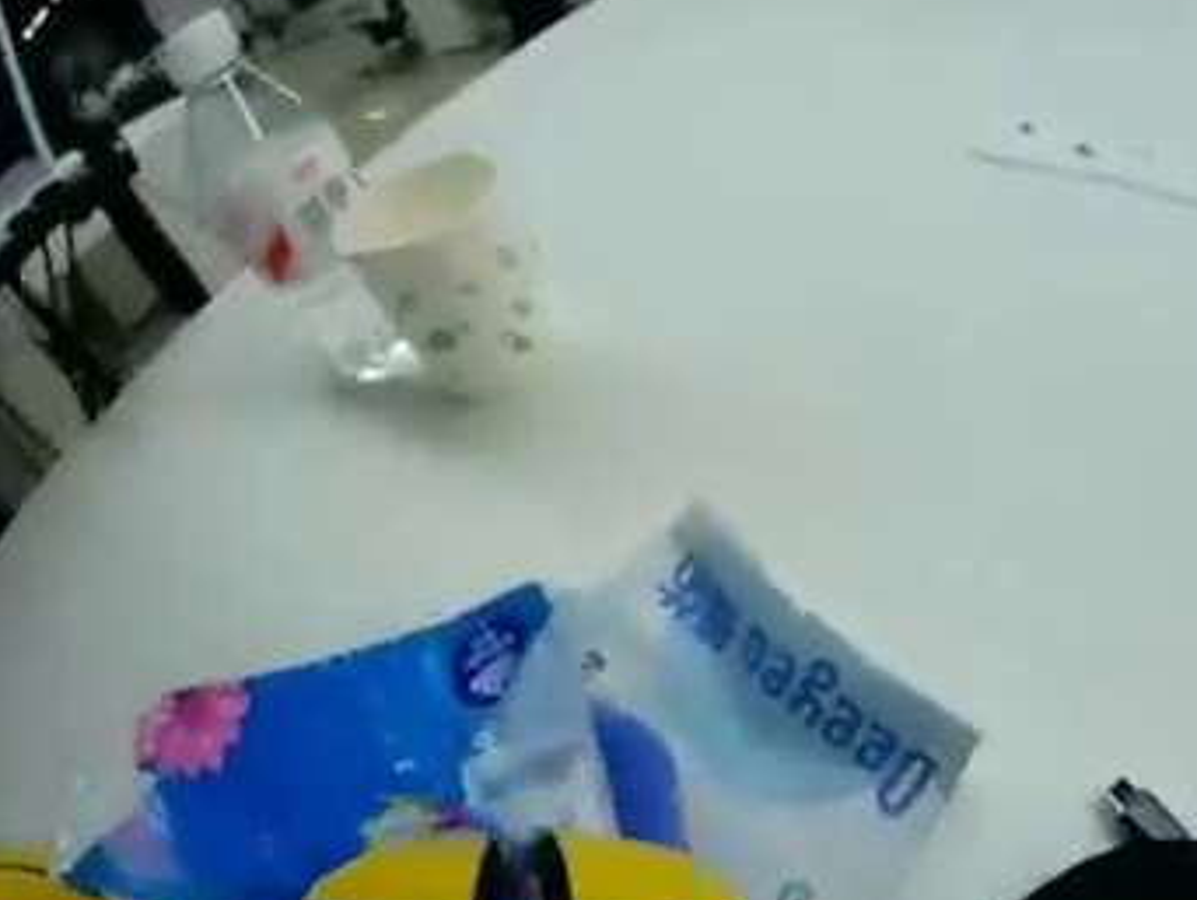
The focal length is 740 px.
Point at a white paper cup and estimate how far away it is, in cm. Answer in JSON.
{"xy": [435, 239], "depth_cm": 23.1}
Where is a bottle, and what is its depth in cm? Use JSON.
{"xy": [264, 159], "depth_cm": 25.7}
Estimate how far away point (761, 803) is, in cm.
14.7
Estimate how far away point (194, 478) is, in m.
0.352
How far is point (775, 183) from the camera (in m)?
0.321
